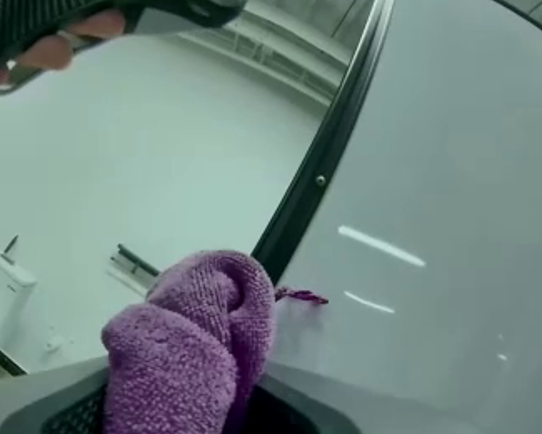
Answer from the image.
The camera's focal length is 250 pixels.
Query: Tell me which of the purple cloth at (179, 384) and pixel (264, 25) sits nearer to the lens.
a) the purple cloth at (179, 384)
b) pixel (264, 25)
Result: a
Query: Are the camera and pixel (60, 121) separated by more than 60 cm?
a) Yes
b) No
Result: a
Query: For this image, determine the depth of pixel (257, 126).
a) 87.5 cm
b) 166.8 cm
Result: b
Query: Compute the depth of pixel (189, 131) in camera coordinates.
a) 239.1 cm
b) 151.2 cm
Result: b
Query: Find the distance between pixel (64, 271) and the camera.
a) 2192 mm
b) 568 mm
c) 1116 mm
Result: c
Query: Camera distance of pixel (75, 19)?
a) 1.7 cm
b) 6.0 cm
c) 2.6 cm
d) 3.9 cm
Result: b
